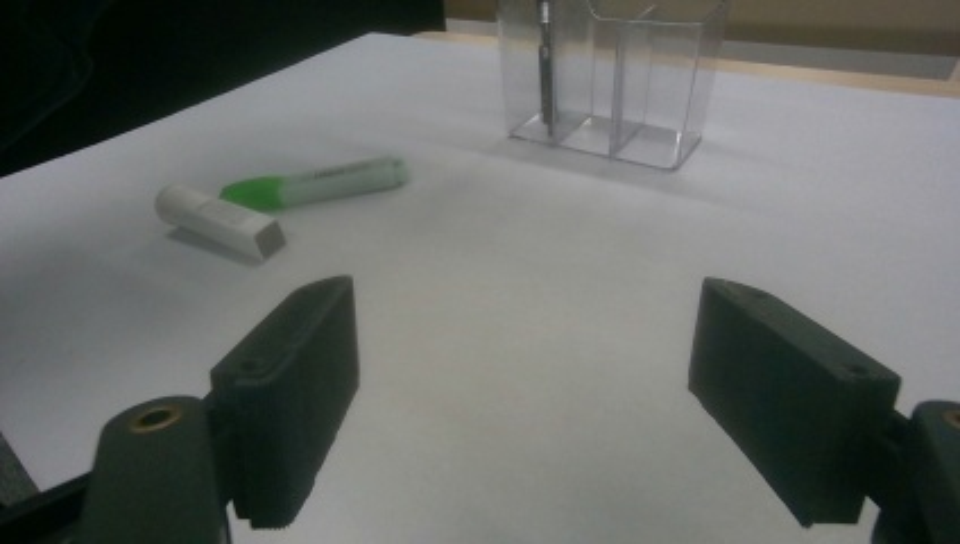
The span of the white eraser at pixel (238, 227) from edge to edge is 0.022m.
